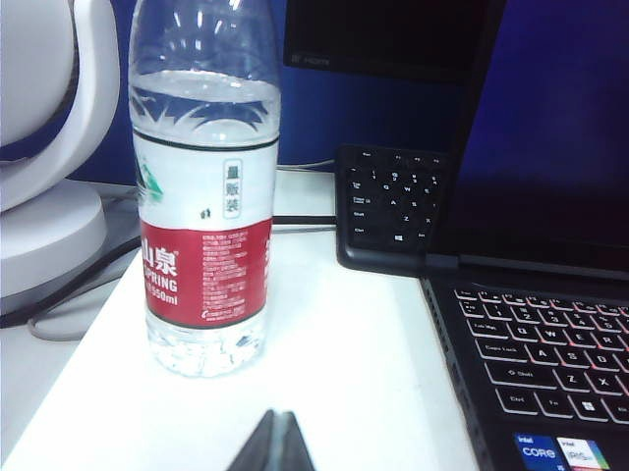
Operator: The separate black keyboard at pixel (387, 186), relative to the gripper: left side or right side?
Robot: right
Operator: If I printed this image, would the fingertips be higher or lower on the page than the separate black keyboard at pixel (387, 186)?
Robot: lower
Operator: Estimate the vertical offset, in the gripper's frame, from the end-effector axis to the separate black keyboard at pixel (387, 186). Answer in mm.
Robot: down: 76mm
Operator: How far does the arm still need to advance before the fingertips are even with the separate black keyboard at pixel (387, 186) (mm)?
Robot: approximately 310mm
